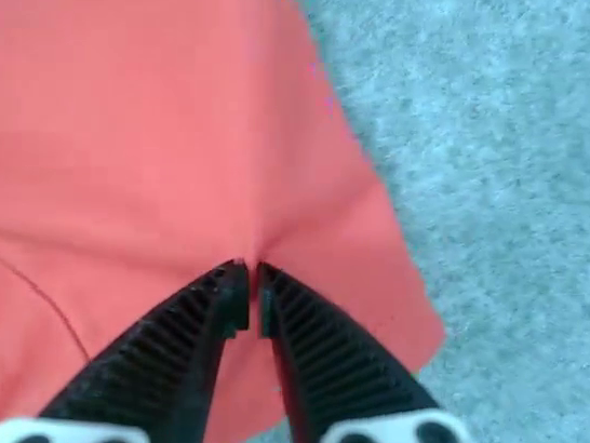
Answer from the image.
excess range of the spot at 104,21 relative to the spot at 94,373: 4.5 cm
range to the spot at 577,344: 20.2 cm
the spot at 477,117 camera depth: 16.1 cm
